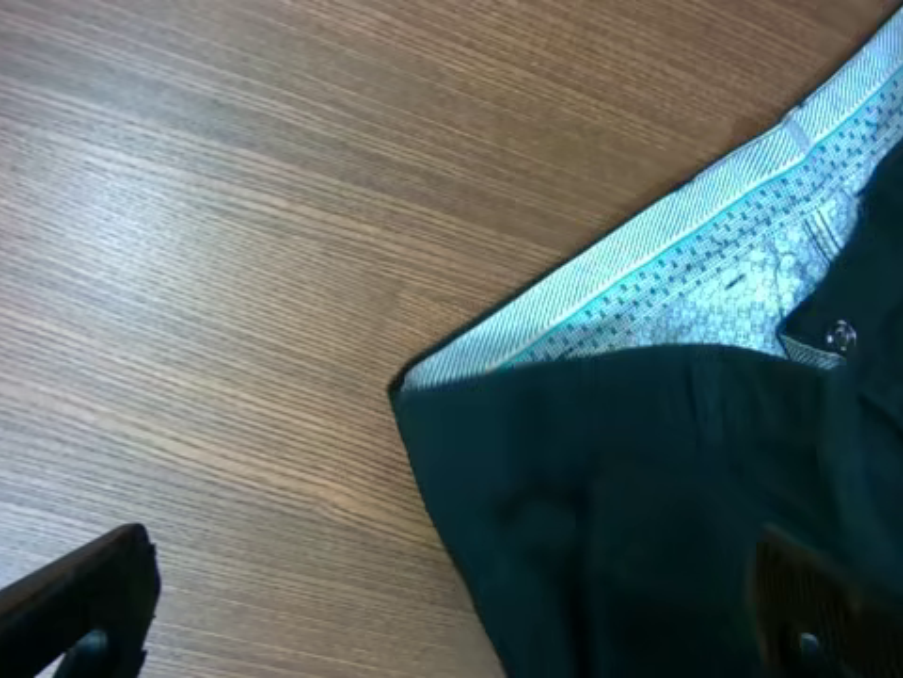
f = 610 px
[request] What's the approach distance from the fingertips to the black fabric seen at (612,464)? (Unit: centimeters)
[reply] 14
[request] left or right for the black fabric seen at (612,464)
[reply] right
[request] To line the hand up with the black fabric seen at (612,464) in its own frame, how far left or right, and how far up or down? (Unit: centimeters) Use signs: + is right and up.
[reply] 7, -9
